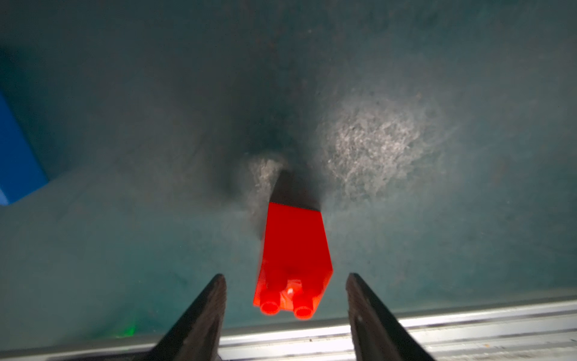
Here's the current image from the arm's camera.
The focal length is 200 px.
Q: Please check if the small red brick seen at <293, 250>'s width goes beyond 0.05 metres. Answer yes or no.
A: no
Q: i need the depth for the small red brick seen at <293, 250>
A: 3.6 inches
